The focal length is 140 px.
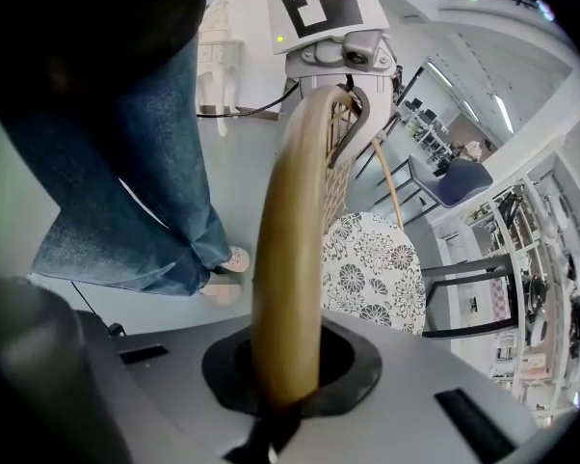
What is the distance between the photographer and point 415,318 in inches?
11.81

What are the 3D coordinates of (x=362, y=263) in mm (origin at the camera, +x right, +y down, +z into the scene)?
(194, 85, 356)

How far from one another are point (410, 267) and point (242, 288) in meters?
0.774

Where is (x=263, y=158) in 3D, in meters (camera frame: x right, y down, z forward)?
(-0.222, -0.602, 1.120)

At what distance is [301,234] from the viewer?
0.060m

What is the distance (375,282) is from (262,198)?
2.800 ft

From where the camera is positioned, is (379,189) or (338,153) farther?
(379,189)

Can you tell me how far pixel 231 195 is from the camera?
37.59 inches

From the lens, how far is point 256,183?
1024 millimetres

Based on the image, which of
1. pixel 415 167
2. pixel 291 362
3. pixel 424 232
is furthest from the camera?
pixel 424 232

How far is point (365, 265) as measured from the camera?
35.6 cm

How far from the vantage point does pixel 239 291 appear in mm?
721

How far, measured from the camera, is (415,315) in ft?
1.002

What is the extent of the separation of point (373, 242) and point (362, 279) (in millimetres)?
122

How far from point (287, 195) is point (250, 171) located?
3.696ft

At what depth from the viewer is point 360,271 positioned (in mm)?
345

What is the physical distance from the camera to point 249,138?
1.183 meters

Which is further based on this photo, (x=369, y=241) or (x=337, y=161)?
(x=369, y=241)

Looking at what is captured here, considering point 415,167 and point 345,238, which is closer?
point 345,238

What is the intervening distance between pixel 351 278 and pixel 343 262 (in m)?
0.043

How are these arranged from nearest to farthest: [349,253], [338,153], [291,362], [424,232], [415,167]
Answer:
[291,362]
[338,153]
[349,253]
[415,167]
[424,232]

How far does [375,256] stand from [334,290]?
183 millimetres

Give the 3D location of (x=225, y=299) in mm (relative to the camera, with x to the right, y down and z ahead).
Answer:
(-333, 346, 681)
